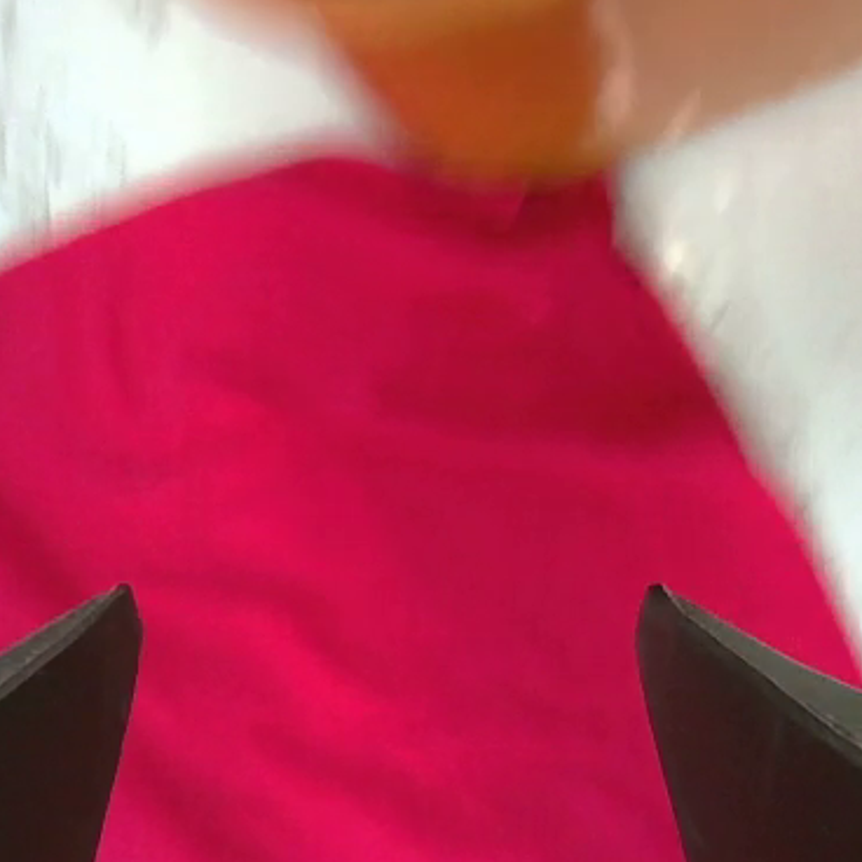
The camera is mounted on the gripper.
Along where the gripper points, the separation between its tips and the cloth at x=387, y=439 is 15.1 cm.
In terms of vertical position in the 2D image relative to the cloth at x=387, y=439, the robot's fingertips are further down.
